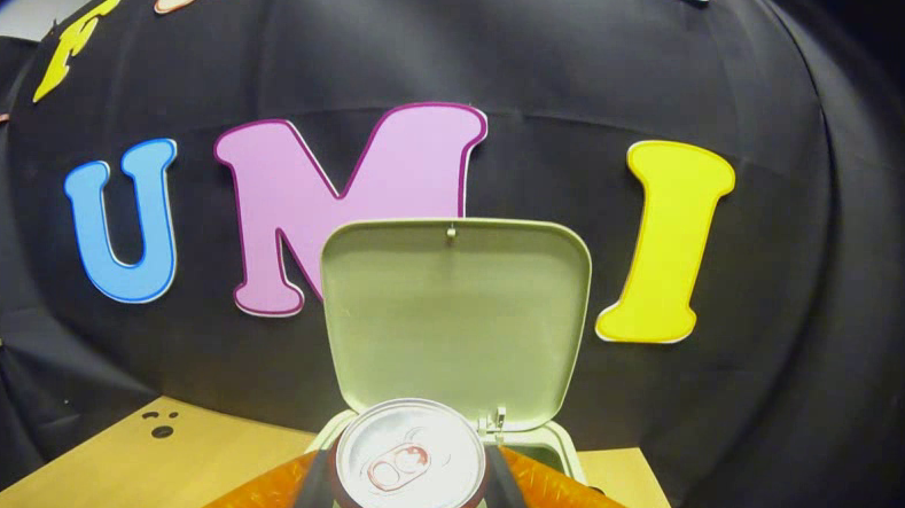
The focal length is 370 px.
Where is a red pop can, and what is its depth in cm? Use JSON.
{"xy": [407, 464], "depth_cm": 11.6}
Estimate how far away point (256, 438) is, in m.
0.653
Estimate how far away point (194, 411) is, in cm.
71.8
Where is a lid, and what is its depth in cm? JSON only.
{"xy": [457, 319], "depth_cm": 26.3}
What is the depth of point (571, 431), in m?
0.544
